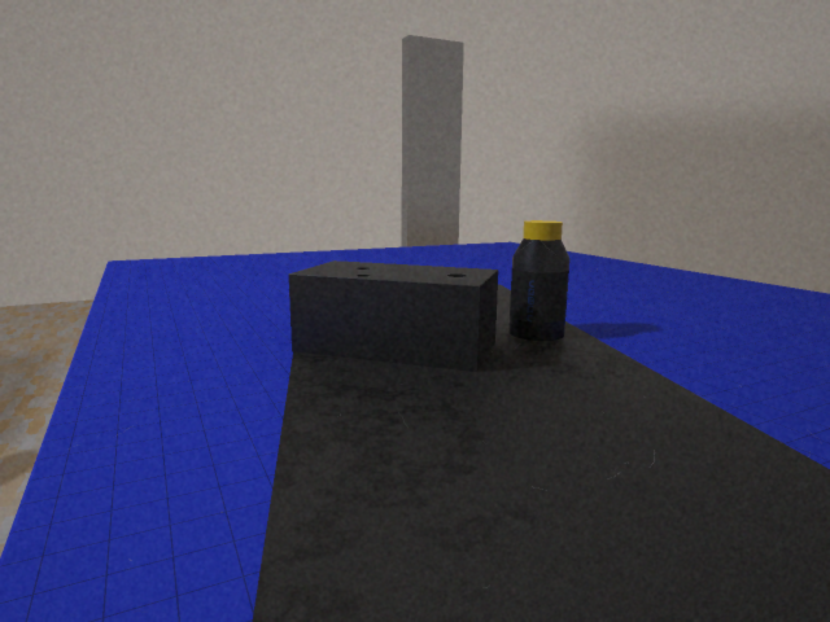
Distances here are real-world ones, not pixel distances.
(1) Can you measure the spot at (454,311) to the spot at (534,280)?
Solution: 4 inches
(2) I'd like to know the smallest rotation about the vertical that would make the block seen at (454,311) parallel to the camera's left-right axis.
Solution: 18 degrees
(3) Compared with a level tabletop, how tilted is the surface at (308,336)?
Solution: 90 degrees
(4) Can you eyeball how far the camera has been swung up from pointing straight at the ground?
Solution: 77 degrees
